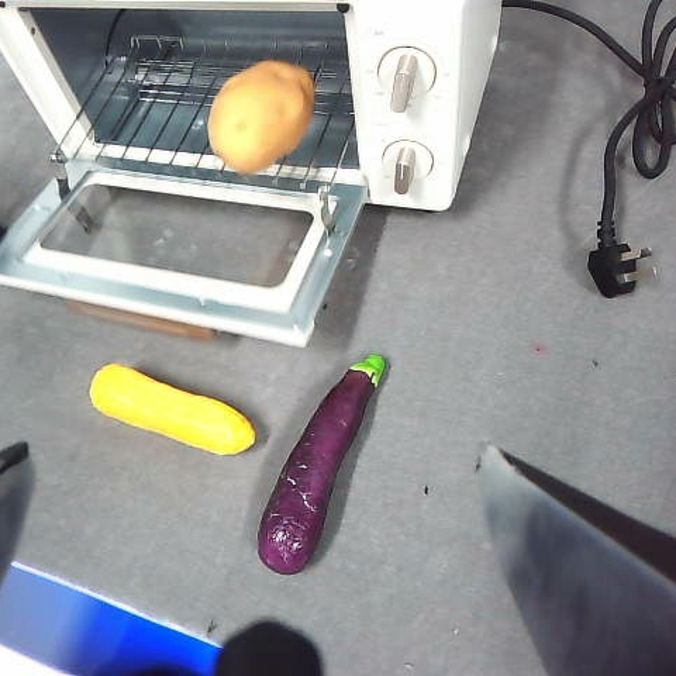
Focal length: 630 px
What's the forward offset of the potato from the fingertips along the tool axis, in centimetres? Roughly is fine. 35 centimetres
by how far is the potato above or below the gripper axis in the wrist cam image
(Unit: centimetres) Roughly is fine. 6 centimetres up
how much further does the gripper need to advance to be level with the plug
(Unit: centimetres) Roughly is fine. 31 centimetres
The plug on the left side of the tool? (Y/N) N
